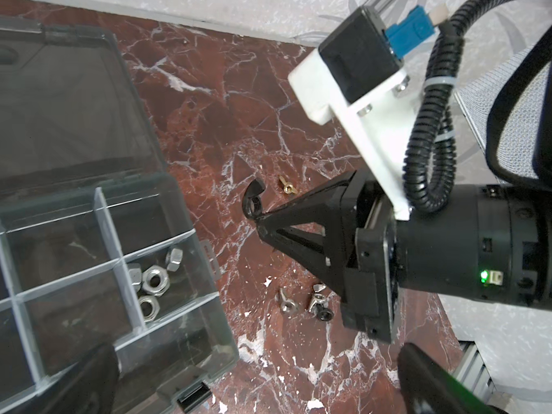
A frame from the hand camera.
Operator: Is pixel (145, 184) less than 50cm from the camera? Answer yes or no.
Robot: yes
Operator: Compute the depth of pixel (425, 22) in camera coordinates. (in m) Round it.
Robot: Roughly 0.12m.
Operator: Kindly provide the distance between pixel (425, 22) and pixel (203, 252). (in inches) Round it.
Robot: It comes to 10in.
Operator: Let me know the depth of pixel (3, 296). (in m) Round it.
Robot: That's 0.22m.
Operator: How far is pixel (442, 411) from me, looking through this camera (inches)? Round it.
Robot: About 3in.
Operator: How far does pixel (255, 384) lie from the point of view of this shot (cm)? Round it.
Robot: Looks like 33cm.
